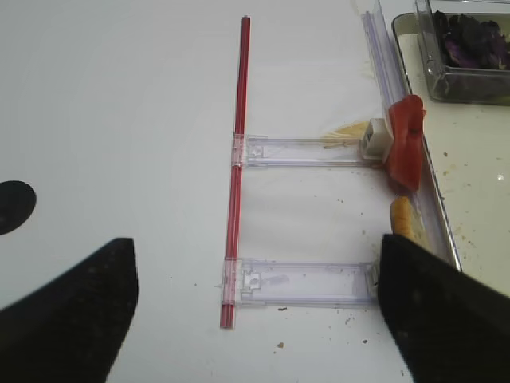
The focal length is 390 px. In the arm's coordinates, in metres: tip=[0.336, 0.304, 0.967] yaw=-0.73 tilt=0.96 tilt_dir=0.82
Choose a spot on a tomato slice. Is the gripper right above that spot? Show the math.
Tomato slice: pixel (404, 161)
Going straight down, the gripper lands at: (248, 365)
Error right in the picture ≈ 0.140 m
Error up in the picture ≈ 0.158 m
Picture right, in the arm's axes = (cos(yaw), sin(yaw)) = (cos(-0.73), sin(-0.73)) = (0.745, -0.667)
Picture up, in the arm's axes = (-sin(yaw), cos(yaw)) = (0.667, 0.745)
Move = error right * picture right + error up * picture up = 0.140 * (0.745, -0.667) + 0.158 * (0.667, 0.745) = (0.210, 0.024) m
Target = tip + move = (0.336, 0.304) + (0.210, 0.024) = (0.546, 0.328) m
Distance to move = sqrt(0.210^2 + 0.024^2) = 0.211 m
Lined up (within 0.02 m)? 0.211 >= 0.02, so no
